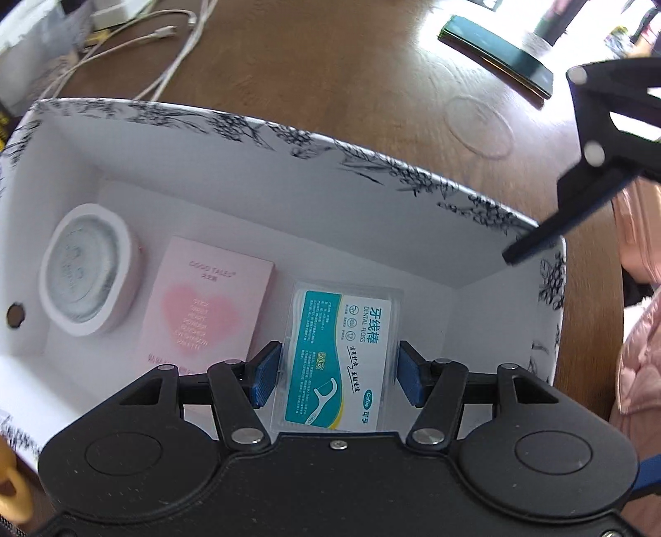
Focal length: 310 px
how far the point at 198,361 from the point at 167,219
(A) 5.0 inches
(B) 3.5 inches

B

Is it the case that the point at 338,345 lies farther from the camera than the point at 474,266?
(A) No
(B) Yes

A

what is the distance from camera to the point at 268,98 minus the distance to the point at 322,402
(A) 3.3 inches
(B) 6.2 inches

A

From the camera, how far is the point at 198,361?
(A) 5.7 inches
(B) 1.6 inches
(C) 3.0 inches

A

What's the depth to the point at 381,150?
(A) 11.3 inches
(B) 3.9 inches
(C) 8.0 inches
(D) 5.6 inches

C

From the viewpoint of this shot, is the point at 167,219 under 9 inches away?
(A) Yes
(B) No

A

